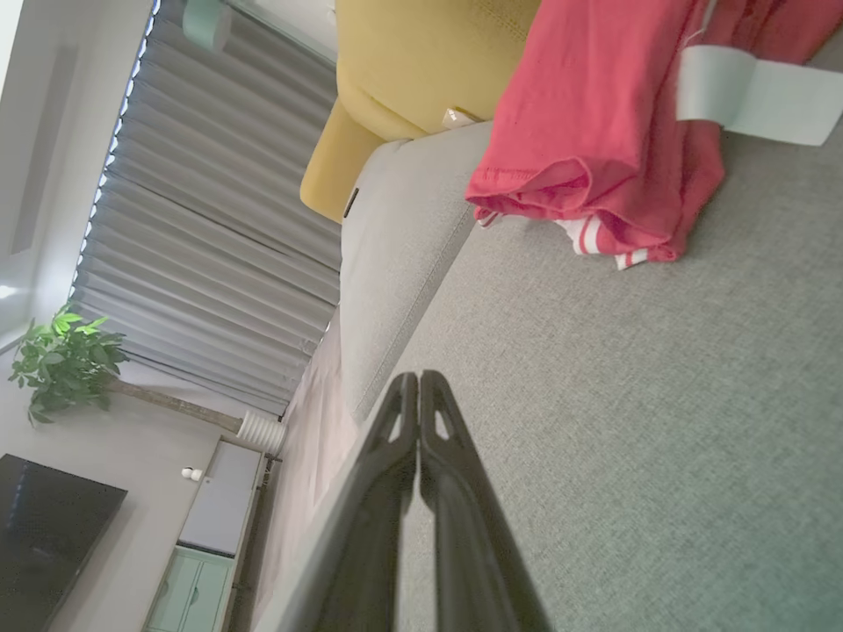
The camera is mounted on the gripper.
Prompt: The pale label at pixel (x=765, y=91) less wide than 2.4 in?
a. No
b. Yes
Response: b.

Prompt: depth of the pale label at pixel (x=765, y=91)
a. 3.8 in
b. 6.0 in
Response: b.

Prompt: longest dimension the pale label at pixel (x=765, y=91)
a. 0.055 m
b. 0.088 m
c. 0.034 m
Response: a.

